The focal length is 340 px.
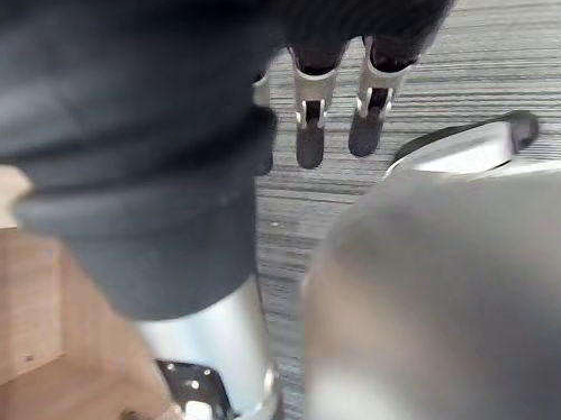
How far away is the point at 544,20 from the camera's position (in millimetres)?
517

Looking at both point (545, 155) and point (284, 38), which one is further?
point (545, 155)

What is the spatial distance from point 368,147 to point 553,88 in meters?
0.487

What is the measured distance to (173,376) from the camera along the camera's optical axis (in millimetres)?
80

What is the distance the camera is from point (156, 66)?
0.049 meters

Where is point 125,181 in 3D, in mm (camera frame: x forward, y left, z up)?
(54, 25, 5)

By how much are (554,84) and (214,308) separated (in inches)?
24.60

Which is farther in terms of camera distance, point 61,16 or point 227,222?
point 227,222

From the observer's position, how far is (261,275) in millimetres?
680

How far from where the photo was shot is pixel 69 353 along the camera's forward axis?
740mm

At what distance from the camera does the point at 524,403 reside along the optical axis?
0.123 m

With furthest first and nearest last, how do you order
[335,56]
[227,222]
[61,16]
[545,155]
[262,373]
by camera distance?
[545,155] > [335,56] > [262,373] > [227,222] > [61,16]

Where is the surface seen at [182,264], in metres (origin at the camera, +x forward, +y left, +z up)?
(0.064, 0.019, -0.011)

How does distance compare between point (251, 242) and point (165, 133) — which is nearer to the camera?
point (165, 133)

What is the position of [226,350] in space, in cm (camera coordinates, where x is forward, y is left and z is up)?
(7.9, 1.3, -3.4)

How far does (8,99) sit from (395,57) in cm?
10.2

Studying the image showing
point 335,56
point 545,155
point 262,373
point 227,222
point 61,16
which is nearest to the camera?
point 61,16

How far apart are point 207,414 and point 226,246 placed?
0.062m

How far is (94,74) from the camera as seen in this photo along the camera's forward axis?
0.047 metres

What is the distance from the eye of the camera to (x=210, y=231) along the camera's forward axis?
0.062 metres

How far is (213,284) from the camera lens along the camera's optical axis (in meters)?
0.070

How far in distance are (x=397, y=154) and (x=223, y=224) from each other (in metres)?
0.570

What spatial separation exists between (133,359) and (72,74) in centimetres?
77.2
